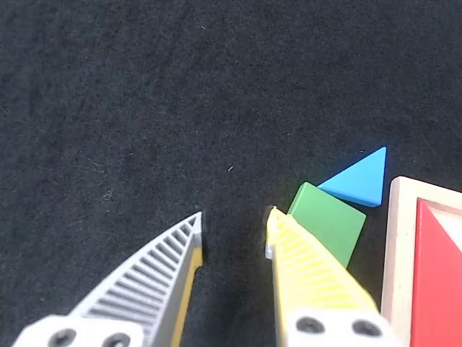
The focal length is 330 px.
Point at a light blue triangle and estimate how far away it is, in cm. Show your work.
Location: (361, 181)
Endpoints: (350, 165), (375, 206)
Size in the image = sqrt((375 - 350)^2 + (206 - 165)^2) = 48 px
True size: about 2.4 cm
Distance from the camera = focal length * true size / size in the image = 330 * 2.4 / 48 = 16.5 cm
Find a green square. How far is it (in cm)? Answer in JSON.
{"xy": [329, 220], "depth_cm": 15.9}
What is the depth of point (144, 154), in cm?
17.0
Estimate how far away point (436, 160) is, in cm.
18.9
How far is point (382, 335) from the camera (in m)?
0.07
